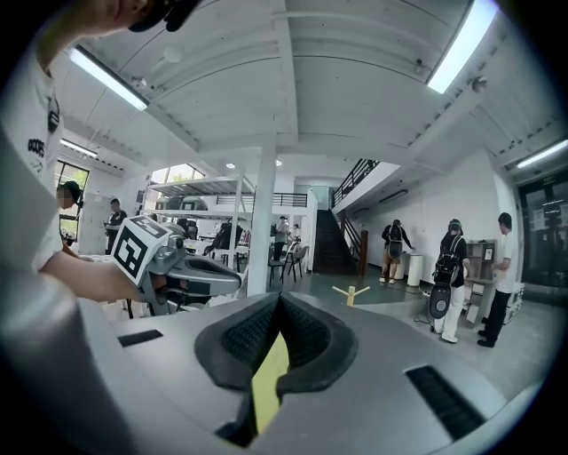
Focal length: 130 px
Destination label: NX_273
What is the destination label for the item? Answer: The destination label is NX_273.
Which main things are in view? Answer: Gripper, people, staircase, pillar, chairs, shelving, ceiling lights.
I'm trying to figure out if the spot at pixel <335, 283> or the spot at pixel <237, 126> is closer to the camera. Which? Answer: The spot at pixel <237, 126>
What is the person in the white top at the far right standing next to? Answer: That person is standing next to another person who is wearing a dark top and light trousers.
Judging by depth only, is the point seen at <352, 294> nearer to the viewer than the spot at pixel <290, 182>? (yes/no) Answer: Yes
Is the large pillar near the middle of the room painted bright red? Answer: No, the pillar is white.
